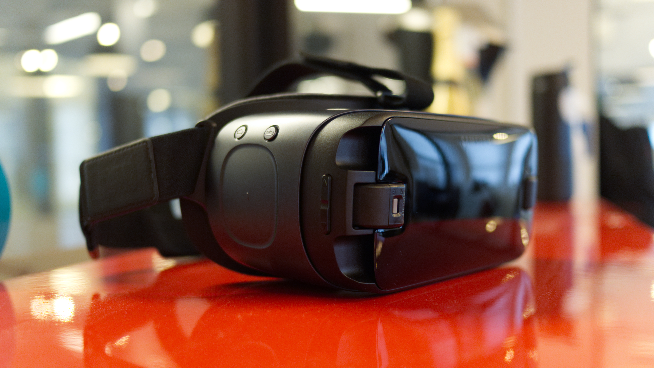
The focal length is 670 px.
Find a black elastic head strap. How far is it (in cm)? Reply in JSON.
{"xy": [347, 71], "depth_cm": 43.9}
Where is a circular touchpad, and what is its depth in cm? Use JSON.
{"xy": [249, 195], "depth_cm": 37.4}
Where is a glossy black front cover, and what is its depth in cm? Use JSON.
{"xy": [435, 202], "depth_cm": 38.3}
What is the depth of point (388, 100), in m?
0.421
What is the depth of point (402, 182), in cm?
36.4
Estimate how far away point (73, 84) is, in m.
0.624
